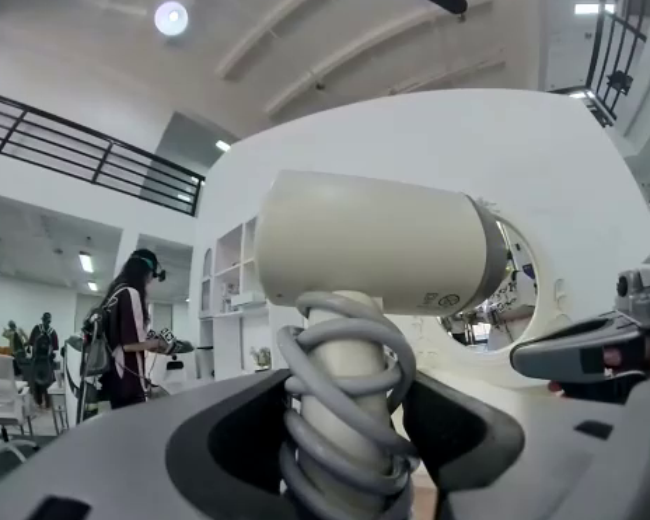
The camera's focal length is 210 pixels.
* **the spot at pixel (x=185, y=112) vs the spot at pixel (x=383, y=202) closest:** The spot at pixel (x=383, y=202).
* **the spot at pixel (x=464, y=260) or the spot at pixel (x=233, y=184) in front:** The spot at pixel (x=464, y=260).
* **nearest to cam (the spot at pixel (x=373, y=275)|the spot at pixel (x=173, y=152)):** The spot at pixel (x=373, y=275).
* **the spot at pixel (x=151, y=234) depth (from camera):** 2.44 metres.
